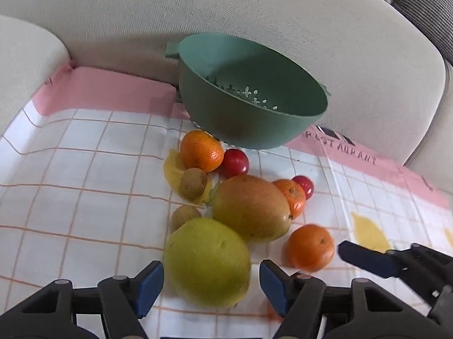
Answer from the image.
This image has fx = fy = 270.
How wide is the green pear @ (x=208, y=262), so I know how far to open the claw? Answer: about 2.5 in
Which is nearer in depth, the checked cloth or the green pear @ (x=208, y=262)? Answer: the green pear
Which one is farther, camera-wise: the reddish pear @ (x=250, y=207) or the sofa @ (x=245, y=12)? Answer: the sofa
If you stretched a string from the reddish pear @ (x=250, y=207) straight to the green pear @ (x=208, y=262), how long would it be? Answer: about 2.5 in
